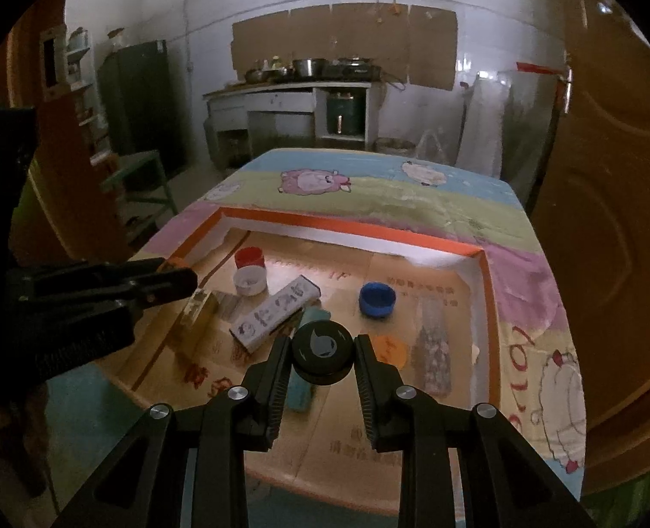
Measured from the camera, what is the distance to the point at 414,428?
6.0 centimetres

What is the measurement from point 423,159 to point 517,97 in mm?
1003

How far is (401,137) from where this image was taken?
5.760 ft

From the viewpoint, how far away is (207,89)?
1951mm

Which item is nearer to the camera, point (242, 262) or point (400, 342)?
point (400, 342)

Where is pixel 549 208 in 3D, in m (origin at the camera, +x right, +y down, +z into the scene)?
(0.776, -0.201, 0.661)

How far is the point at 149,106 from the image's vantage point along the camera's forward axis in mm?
1780

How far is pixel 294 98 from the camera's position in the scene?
139.3 centimetres

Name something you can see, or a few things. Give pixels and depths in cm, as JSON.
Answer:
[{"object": "black cap", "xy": [322, 354], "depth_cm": 11.3}, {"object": "sheep-print cloth", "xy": [416, 198], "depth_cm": 36.4}, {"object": "shallow cardboard tray", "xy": [351, 226], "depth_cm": 26.1}]

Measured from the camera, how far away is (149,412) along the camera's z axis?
0.060 metres

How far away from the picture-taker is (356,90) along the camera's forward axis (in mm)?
1346

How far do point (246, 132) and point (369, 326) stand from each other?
6.301 feet

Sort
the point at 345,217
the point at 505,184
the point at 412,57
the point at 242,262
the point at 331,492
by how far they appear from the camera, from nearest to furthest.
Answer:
the point at 331,492
the point at 242,262
the point at 345,217
the point at 505,184
the point at 412,57

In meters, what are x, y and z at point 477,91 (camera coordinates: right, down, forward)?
(0.713, -0.821, 0.902)

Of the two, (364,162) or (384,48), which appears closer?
(364,162)

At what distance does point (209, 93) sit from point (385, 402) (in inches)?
83.87

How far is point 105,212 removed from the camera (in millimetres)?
248
